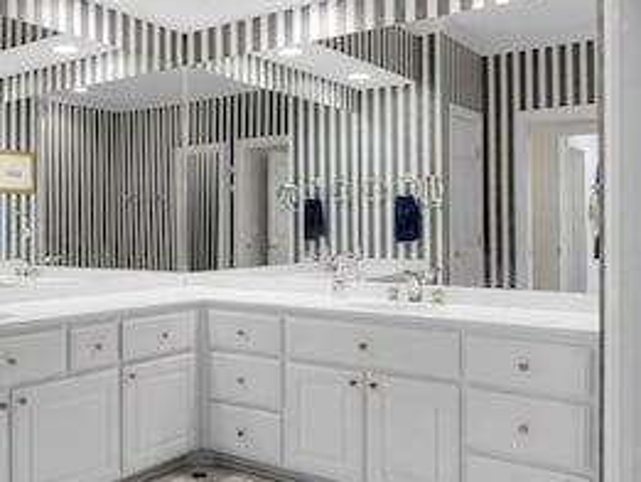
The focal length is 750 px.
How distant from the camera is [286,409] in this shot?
11.4 ft

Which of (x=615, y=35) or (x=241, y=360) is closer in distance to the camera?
(x=615, y=35)

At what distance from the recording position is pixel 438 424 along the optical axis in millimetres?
3127

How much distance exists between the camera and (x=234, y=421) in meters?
3.62

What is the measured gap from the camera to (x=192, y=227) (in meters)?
4.22

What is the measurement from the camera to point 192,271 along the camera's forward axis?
4238 millimetres

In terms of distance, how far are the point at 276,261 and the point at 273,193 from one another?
381 millimetres

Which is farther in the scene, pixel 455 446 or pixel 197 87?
pixel 197 87

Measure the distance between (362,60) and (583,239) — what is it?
140 cm

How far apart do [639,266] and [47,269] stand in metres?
2.56

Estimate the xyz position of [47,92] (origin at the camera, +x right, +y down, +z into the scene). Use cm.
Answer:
(-141, -77, 366)

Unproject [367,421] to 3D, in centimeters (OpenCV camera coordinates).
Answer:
(17, 75, 327)

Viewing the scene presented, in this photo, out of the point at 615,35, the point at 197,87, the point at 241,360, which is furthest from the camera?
the point at 197,87

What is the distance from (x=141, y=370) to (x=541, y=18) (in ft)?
7.71

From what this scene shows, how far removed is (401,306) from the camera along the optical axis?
3.56 m

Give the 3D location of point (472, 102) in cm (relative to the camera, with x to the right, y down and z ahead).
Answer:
(67, -65, 369)

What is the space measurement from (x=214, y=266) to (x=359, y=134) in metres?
1.09

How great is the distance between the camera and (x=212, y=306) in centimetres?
369

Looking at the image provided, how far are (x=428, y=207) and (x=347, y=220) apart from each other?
0.44 meters

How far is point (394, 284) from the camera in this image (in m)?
3.85

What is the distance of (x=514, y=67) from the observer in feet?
11.8

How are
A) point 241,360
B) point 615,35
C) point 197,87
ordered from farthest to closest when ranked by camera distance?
point 197,87 → point 241,360 → point 615,35
